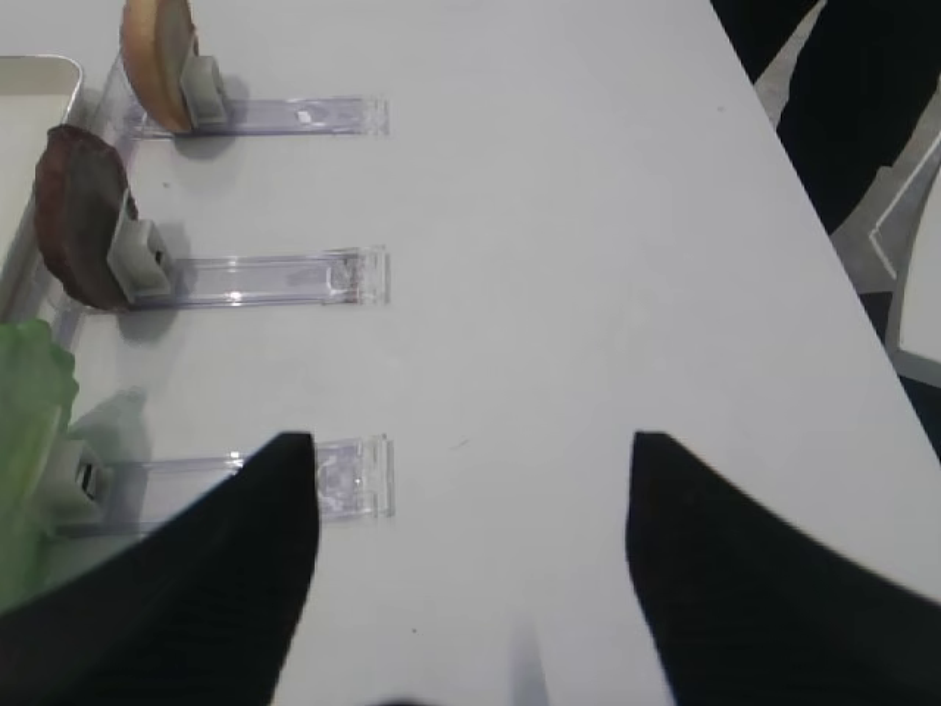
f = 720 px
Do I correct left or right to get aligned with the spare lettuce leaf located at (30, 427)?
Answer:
left
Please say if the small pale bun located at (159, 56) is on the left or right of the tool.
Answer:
left
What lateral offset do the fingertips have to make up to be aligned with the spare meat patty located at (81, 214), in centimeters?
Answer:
18.2 cm left
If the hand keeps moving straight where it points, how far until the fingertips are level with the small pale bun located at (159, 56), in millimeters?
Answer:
338 mm
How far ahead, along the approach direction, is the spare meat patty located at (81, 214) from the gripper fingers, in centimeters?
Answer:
23.1 cm
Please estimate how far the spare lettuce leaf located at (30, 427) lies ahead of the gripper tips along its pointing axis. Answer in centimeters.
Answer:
15.3 cm
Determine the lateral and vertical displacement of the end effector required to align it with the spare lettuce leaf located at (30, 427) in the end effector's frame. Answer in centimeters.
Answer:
17.8 cm left; 7.5 cm down
